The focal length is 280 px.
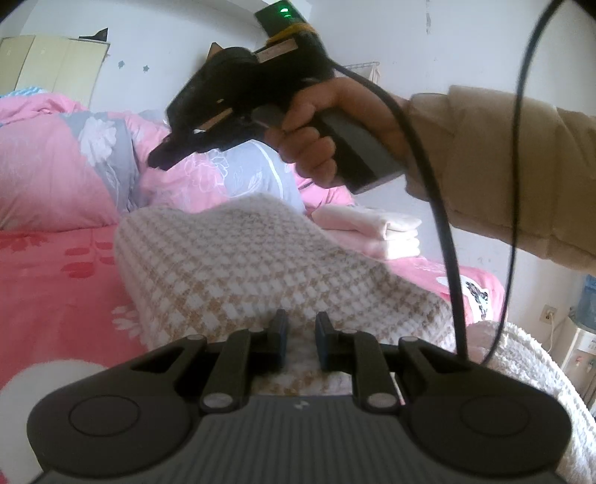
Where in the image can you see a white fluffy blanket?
[529,372]

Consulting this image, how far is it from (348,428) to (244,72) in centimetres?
21.1

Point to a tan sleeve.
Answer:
(503, 168)

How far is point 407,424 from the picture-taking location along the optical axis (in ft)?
0.17

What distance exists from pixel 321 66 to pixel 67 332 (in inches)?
11.10

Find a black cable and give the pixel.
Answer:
(447, 242)

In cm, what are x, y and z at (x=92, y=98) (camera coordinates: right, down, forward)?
(-184.8, -140.9, 166.3)

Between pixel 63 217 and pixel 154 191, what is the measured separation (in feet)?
0.76

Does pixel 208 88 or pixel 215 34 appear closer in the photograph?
pixel 208 88

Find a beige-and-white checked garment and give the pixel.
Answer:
(261, 261)

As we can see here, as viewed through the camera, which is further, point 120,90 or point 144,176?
point 120,90

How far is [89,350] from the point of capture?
147 mm

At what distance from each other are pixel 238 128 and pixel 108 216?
44.7 cm

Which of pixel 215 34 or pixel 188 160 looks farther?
pixel 215 34

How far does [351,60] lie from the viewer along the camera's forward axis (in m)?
1.77

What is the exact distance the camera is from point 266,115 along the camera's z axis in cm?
20.3

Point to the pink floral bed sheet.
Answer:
[56,290]

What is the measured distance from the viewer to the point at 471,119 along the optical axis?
0.511 feet

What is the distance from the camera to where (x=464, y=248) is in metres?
1.37

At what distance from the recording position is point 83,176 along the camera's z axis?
41.8cm

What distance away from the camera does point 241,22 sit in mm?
2309

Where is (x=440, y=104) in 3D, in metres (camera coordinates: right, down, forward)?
(0.108, -0.116, 0.171)
